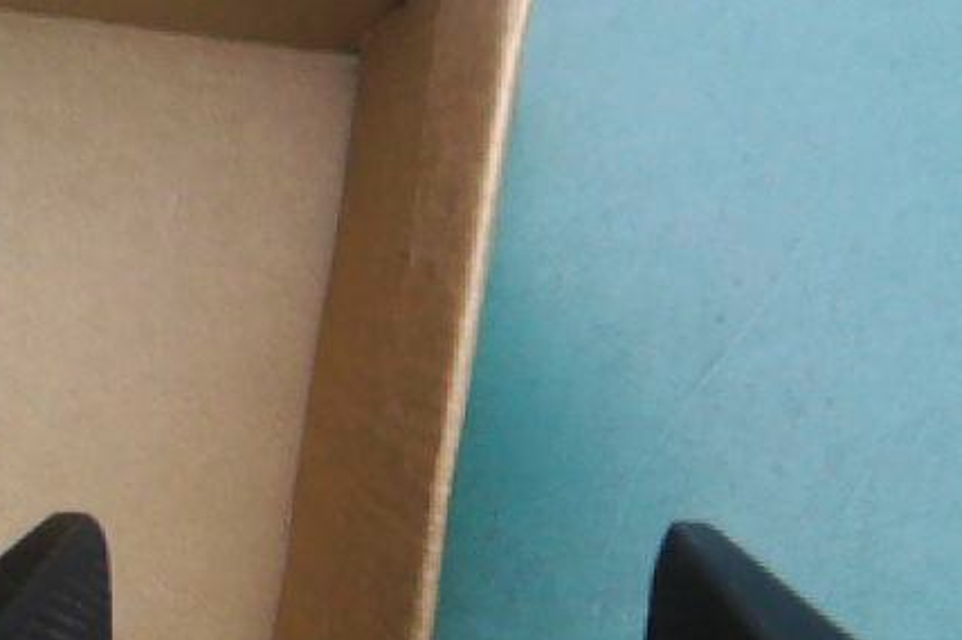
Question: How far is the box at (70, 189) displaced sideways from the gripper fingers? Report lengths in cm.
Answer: Close to 7.4 centimetres left.

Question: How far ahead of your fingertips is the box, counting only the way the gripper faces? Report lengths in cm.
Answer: I'd say 16.2 centimetres.

